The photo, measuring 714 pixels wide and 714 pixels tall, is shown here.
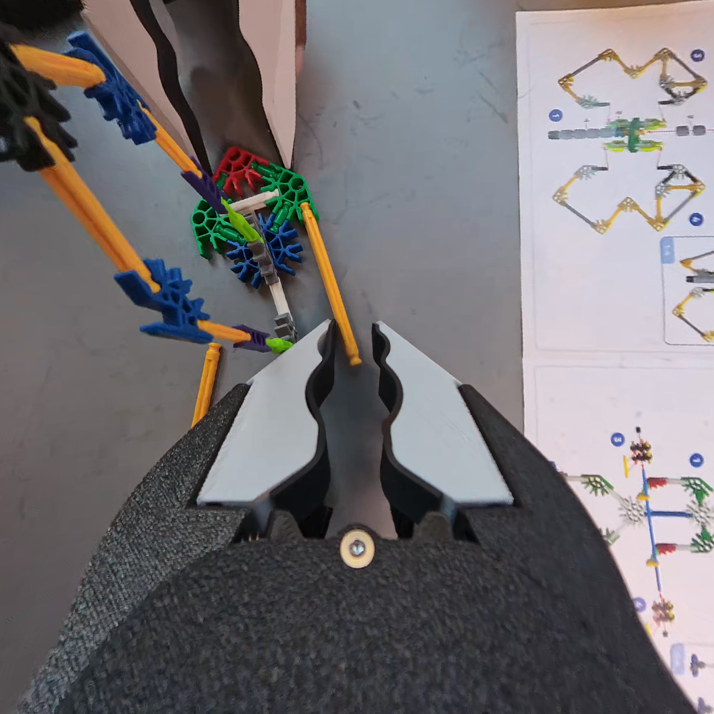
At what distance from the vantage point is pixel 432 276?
0.156 m

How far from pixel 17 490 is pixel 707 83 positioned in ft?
1.359

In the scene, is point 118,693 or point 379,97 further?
point 379,97

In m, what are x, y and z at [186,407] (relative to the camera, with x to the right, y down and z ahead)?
(-0.088, 0.026, 0.155)

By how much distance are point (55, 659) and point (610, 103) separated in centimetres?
27.5

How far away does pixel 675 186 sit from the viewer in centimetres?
15.4

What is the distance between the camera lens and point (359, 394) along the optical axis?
0.503 ft

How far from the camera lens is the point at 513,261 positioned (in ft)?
0.509

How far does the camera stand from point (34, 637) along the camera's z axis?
14.9cm

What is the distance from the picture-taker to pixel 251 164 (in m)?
0.155

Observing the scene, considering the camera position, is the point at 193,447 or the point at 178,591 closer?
the point at 178,591

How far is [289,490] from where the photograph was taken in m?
0.066

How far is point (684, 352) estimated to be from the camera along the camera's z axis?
0.490 feet

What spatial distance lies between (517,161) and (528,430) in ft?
0.460

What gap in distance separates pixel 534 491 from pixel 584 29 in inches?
9.51

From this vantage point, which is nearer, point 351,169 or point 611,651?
point 611,651

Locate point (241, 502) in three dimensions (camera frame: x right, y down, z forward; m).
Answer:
(-0.024, 0.031, 0.063)
